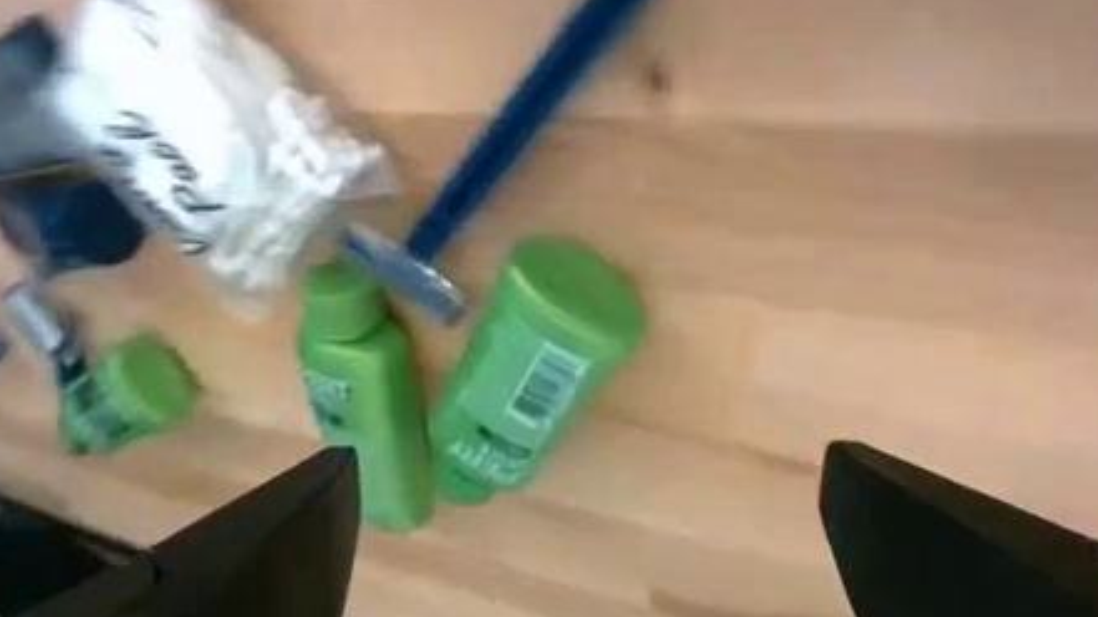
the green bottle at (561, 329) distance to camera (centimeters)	18.2
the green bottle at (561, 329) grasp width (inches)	1.2
